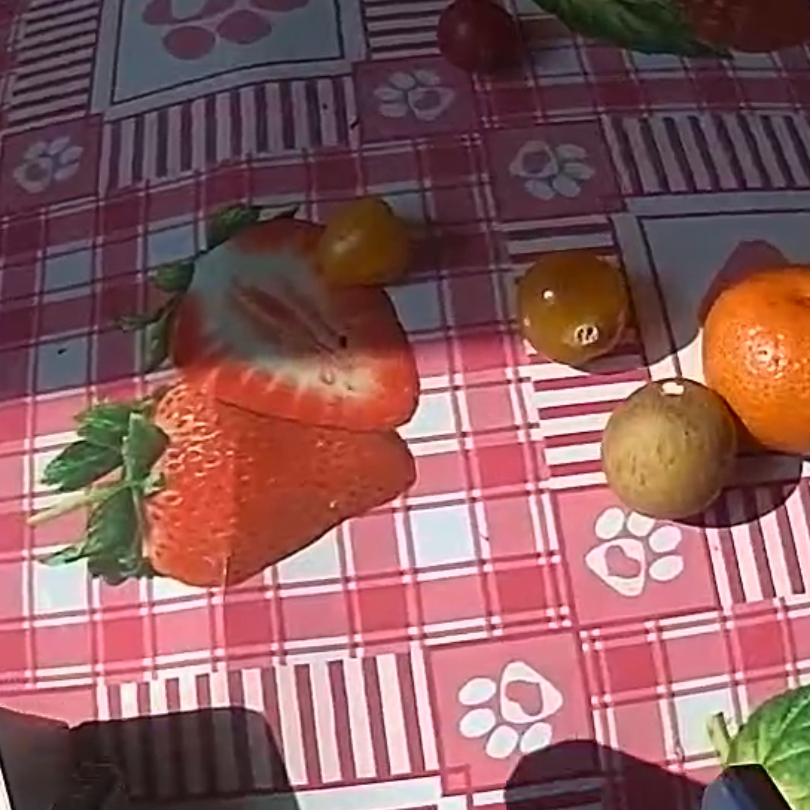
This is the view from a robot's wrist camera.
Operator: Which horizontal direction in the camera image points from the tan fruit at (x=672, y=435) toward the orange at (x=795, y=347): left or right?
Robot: right
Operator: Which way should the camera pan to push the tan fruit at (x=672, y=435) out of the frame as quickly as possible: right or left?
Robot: left
